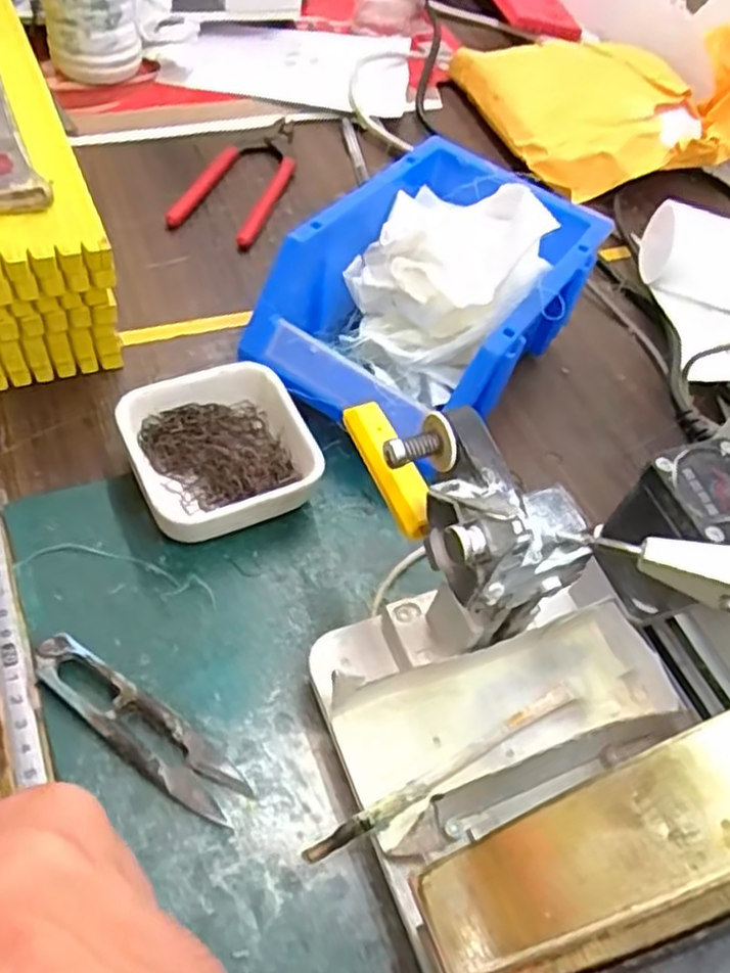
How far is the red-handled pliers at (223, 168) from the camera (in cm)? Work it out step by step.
Edge pixels: (167, 228), (291, 123)
Real size across the line of sight ≈ 11.3 cm
Apparent size = √((291 - 167)² + (228 - 123)²) = 162 px
Focal length ≈ 740 px
Distance from the camera = focal length × real size / apparent size = 740 × 11.3 / 162 = 51.6 cm
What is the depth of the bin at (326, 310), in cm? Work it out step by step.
Edge pixels: (469, 150), (337, 424)
Real size across the line of sight ≈ 16.3 cm
Apparent size = √((469 - 337)² + (424 - 150)²) = 304 px
Distance from the camera = focal length × real size / apparent size = 740 × 16.3 / 304 = 39.7 cm
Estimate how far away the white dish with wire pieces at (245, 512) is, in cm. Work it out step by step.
Edge pixels: (134, 477), (303, 419)
Real size across the line of sight ≈ 8.6 cm
Apparent size = √((303 - 134)² + (477 - 419)²) = 179 px
Distance from the camera = focal length × real size / apparent size = 740 × 8.6 / 179 = 35.6 cm
